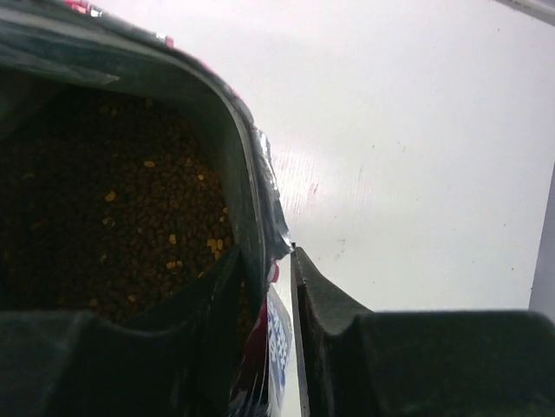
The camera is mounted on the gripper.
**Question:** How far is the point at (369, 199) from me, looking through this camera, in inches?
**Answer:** 17.6 inches.

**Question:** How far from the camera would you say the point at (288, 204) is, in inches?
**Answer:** 16.4 inches.

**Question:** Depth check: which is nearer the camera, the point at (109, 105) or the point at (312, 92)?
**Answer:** The point at (109, 105).

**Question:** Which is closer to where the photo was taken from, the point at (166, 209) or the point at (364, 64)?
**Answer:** The point at (166, 209).

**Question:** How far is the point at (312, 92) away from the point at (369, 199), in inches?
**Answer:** 6.1 inches.

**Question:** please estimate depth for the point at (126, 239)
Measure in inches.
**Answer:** 10.3 inches.

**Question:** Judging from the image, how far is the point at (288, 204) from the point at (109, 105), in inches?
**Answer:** 8.8 inches.

